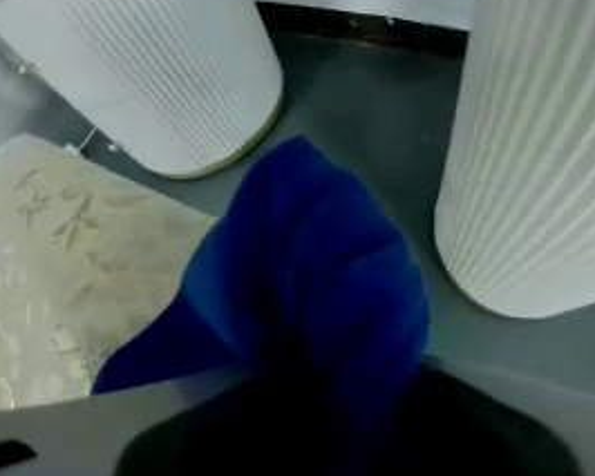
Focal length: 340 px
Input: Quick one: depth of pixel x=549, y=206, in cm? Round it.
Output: Around 19 cm.
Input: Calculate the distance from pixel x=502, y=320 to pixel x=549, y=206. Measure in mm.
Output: Just about 331 mm.
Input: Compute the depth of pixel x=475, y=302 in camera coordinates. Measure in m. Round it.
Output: Roughly 0.46 m from the viewpoint.
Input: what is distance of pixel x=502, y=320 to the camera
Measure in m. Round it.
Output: Approximately 0.46 m.
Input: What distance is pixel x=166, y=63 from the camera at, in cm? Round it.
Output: Its depth is about 46 cm.
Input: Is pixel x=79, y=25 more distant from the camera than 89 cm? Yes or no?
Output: No.
